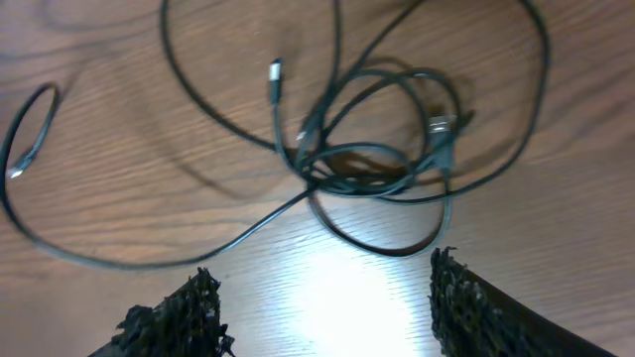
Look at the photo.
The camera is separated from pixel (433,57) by 247 mm.
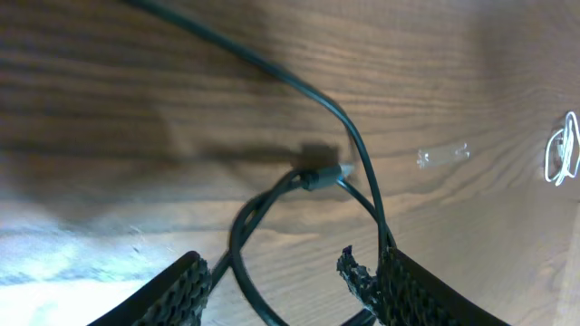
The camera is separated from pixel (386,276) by 87 mm.
